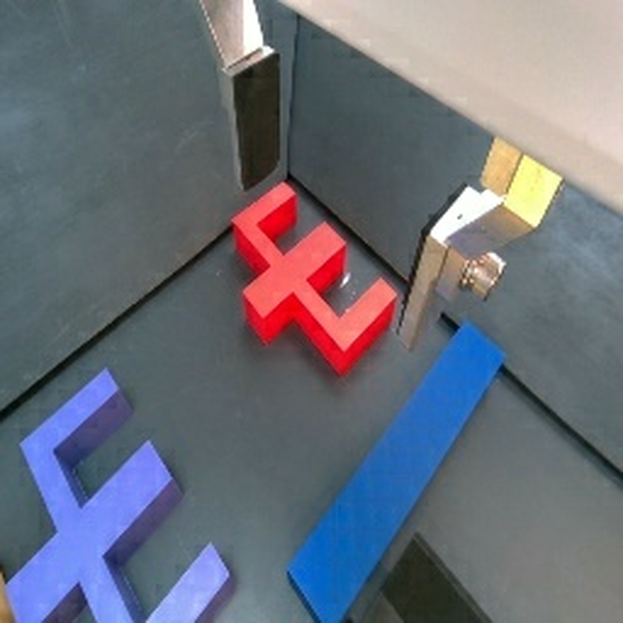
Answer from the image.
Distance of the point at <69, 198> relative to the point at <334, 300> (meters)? 0.240 meters
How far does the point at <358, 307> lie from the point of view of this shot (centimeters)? 32.1 centimeters
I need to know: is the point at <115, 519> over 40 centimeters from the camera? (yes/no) No
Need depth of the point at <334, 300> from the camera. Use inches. 14.2 inches
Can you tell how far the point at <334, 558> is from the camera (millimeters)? 226 millimeters
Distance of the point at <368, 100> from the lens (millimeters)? 375 millimeters
